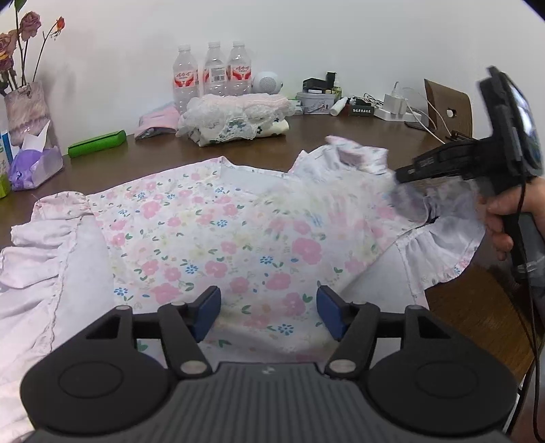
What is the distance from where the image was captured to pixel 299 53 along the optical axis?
0.651 m

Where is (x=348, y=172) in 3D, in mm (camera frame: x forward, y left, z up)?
(315, -102, 74)

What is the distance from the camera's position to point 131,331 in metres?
0.073

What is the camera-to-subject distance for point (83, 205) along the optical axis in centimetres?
25.7

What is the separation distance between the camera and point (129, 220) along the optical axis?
0.242 metres

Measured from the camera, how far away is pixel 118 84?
0.525 m

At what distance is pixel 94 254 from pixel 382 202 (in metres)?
0.305

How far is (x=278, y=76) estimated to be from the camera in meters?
0.680

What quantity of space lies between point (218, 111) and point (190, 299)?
1.125ft

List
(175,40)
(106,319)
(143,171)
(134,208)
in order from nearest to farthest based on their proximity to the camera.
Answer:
(106,319), (134,208), (143,171), (175,40)

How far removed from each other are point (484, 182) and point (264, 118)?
0.378 m

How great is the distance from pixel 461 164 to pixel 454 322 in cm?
12.5

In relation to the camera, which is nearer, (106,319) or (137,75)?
(106,319)

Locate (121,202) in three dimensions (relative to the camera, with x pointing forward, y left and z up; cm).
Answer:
(27.1, 18.2, 3.4)

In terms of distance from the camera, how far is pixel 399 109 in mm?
686

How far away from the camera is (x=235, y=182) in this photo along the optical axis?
1.020ft

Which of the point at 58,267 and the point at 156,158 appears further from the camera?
the point at 156,158

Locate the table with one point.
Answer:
(341, 133)
